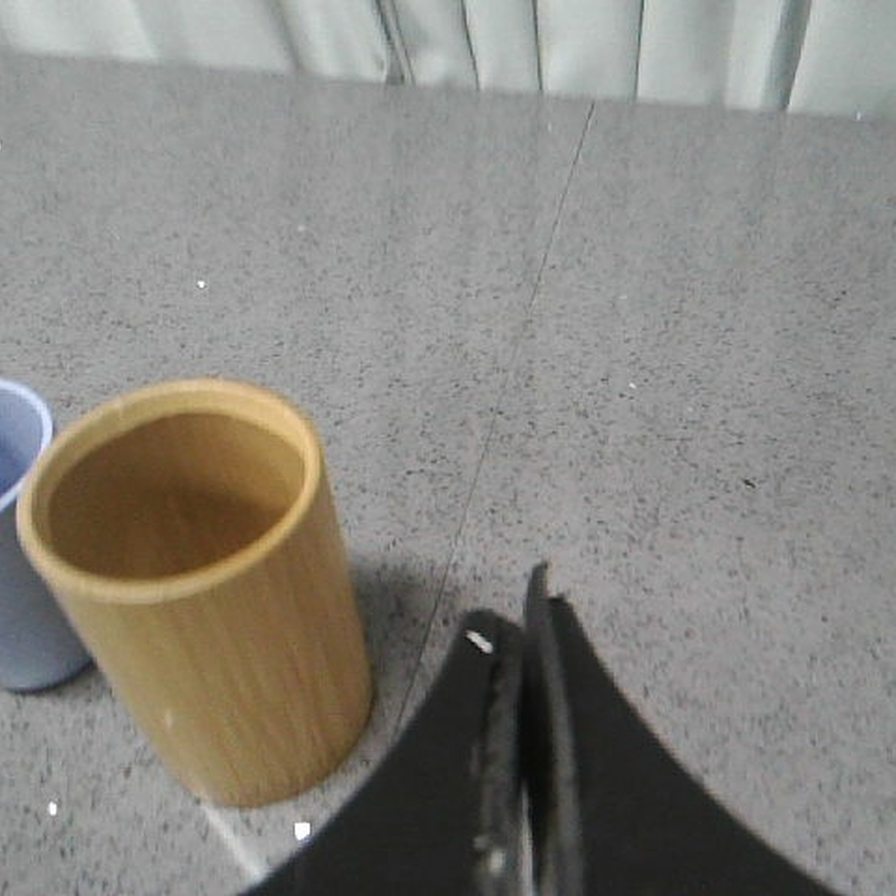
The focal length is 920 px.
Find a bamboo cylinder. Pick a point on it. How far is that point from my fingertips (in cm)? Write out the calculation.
Where the fingertips would meet: at (525, 678), depth ≈ 11.7 cm
Bamboo cylinder: at (178, 523), depth ≈ 31.1 cm
Ahead = object depth - fingertip depth = 31.1 - 11.7 = 19.4 cm
Right of the fingertips ≈ -11.2 cm
Down from the fingertips ≈ 0.1 cm
Distance = √(ahead² + right² + down²) = √(19.4² + (-11.2)² + 0.1²) = 22.4 cm
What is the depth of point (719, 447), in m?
0.43
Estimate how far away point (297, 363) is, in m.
0.48
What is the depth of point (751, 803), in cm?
31.8
